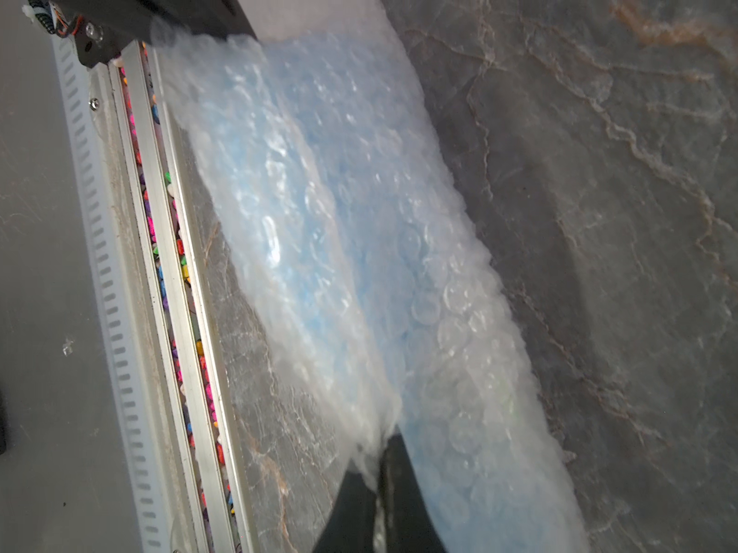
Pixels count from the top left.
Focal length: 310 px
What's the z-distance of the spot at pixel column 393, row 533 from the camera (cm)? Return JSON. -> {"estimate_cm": 5.9}
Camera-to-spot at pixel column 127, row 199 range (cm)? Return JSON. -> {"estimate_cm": 25.9}
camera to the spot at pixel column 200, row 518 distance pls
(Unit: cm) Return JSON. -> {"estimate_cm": 24.7}
